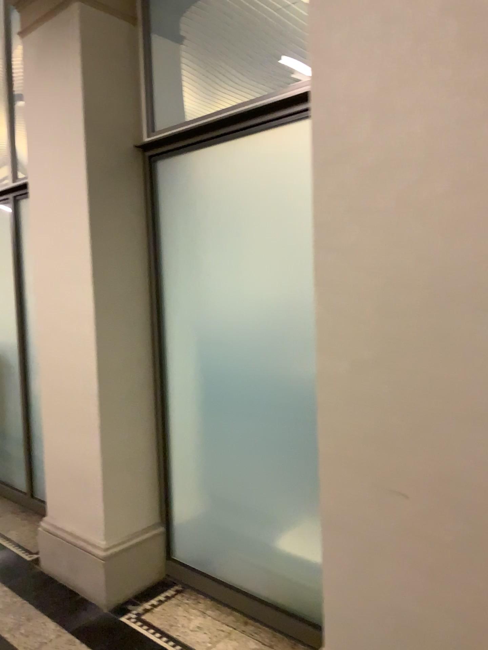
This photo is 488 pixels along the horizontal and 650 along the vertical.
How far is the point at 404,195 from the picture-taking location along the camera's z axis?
147cm

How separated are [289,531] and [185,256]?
131 cm

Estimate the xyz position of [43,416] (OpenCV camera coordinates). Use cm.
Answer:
(-103, 51, 278)

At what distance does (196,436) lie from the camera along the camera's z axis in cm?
257

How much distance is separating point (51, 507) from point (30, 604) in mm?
474

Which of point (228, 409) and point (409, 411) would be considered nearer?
point (409, 411)

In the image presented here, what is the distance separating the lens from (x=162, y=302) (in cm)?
274

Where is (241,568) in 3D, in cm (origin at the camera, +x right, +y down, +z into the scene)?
(-1, 114, 246)

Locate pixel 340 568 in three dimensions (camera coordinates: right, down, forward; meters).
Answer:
(0.30, 0.78, 1.69)

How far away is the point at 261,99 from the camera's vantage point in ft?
7.13

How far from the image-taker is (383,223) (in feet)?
4.96

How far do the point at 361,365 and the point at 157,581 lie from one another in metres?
1.83

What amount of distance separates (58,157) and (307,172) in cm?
126

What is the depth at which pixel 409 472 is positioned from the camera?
1.51 m

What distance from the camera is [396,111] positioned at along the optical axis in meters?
1.46

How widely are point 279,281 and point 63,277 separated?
3.60ft

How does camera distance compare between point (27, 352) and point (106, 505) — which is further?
point (27, 352)

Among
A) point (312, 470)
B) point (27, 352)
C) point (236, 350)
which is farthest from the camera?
point (27, 352)

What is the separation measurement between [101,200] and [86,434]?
1119 millimetres

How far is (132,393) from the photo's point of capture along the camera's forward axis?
271cm

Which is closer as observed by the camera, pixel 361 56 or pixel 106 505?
pixel 361 56

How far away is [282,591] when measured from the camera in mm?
2348

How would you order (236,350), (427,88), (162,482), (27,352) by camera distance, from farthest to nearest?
(27,352) > (162,482) > (236,350) > (427,88)
